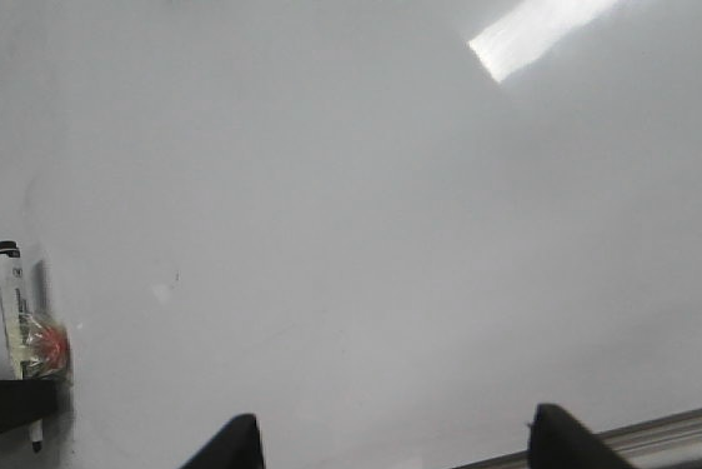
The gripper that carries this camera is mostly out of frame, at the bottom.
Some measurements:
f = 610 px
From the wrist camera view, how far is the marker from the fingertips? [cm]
Approx. 39.6 cm.
